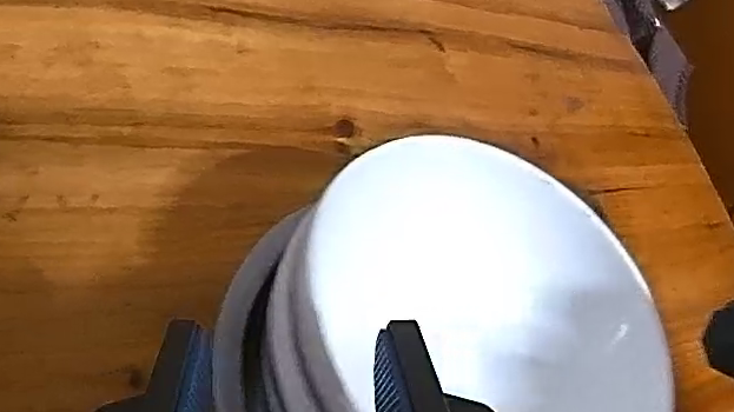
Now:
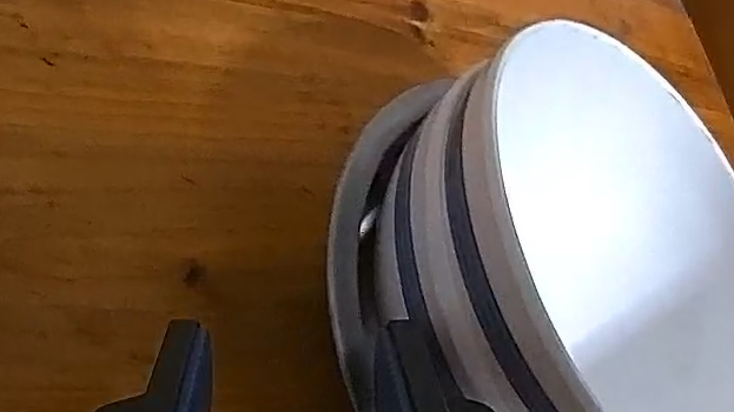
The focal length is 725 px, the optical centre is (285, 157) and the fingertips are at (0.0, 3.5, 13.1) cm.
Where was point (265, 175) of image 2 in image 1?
[196, 292]
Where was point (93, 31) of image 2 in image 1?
[46, 188]
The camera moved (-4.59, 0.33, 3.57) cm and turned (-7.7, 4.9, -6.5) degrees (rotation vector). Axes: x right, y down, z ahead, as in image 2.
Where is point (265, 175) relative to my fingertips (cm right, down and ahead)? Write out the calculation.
Same point in image 1: (196, 292)
Lens distortion: small
Corrected for the turn = (196, 292) rotated by (7.7, -4.9, 6.5) degrees = (125, 180)
Shift in x = 125 − 265 = -140 px
Pixels from centre = 125 − 285 = -160 px
Depth = (focal length × move right − pixels from centre × move ahead) / shift = (725 × (-4.59) − (-160) × 3.57) / (-140) = (-3327.75 − (-571.2)) / (-140) = -2756.55 / (-140) = 19.7 cm
Right of the camera = (x − centre x) × depth / focal length = (265 − 285) × 19.7 / 725 = -0.5 cm
Down from the camera = (y − centre y) × depth / focal length = (175 − 157) × 19.7 / 725 = 0.5 cm
Offset = (right, down, depth) − fingertips = (-0.5, 0.5, 19.7) − (0.0, 3.5, 13.1) = (-0.5, -3.0, 6.6) cm
Would closing now pinch that exact spot? no
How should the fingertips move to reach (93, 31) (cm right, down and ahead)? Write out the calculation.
Same point in image 1: (46, 188)
Lens distortion: small
Corrected for the turn = (46, 188) rotated by (7.7, -4.9, 6.5) degrees = (-23, 58)
Shift in x = -23 − 93 = -116 px
Pixels from centre = -23 − 285 = -308 px
Depth = (focal length × move right − pixels from centre × move ahead) / shift = (725 × (-4.59) − (-308) × 3.57) / (-116) = (-3327.75 − (-1099.56)) / (-116) = -2228.19 / (-116) = 19.2 cm
Right of the camera ≈ -5.3 cm
Down from the camera ≈ -3.5 cm
Offset = (right, down, depth) − fingertips = (-5.3, -3.5, 19.2) − (0.0, 3.5, 13.1) = (-5.3, -7.0, 6.1) cm
Would closing now pinch that exact spot? no
